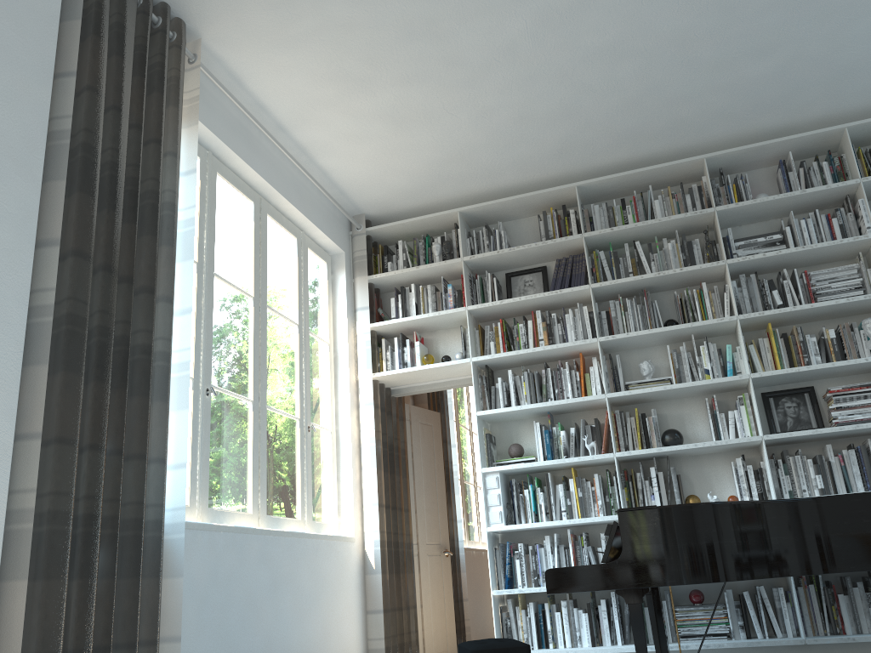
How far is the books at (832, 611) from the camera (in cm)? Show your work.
Endpoints: (826, 580), (838, 634)
Actual span ≈ 30.4 cm
Span in the image = √((838 - 826)² + (634 - 580)²) = 55 px
Focal length ≈ 750 px
Distance from the camera = focal length · actual span / span in the image = 750 · 30.4 / 55 = 414.5 cm
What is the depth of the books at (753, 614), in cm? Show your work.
Endpoints: (744, 591), (760, 639)
Actual span ≈ 28.6 cm
Span in the image = √((760 - 744)² + (639 - 591)²) = 51 px
Distance from the camera = focal length · actual span / span in the image = 750 · 28.6 / 51 = 420.6 cm
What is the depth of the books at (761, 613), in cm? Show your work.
Endpoints: (755, 590), (767, 637)
Actual span ≈ 27.5 cm
Span in the image = √((767 - 755)² + (637 - 590)²) = 49 px
Distance from the camera = focal length · actual span / span in the image = 750 · 27.5 / 49 = 420.9 cm
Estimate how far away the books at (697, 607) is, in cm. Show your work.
Endpoints: (674, 609), (726, 608)
Actual span ≈ 30.2 cm
Span in the image = √((726 - 674)² + (609 - 608)²) = 52 px
Distance from the camera = focal length · actual span / span in the image = 750 · 30.2 / 52 = 435.6 cm
